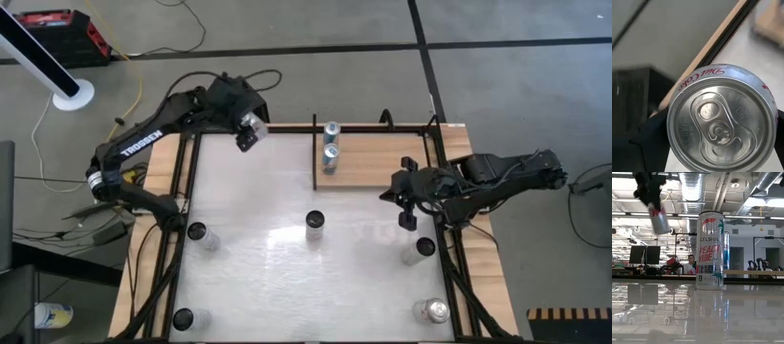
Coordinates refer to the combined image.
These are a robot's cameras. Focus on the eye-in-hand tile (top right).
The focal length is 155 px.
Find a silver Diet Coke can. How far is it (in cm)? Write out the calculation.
Pixel: (722, 119)
Edges: (667, 117), (778, 117)
Apparent span = 778 - 667 = 111 px
Physical span ≈ 6.1 cm
Depth = focal length · physical span / apparent span = 155 · 6.1 / 111 = 8.5 cm
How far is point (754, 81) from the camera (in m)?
0.09
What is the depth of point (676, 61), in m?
1.32
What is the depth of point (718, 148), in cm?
8.7
